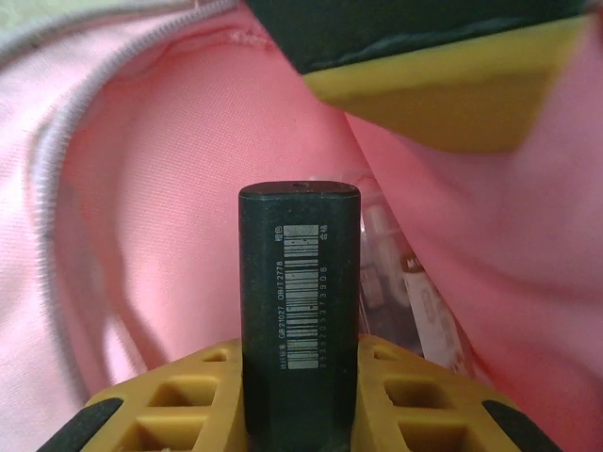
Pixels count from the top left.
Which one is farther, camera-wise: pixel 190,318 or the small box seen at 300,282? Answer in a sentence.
Pixel 190,318 is further.

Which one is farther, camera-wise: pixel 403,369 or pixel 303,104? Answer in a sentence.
Pixel 303,104 is further.

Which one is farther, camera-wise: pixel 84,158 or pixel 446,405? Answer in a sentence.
Pixel 84,158 is further.

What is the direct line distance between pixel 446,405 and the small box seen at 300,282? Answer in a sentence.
It comes to 34 millimetres.

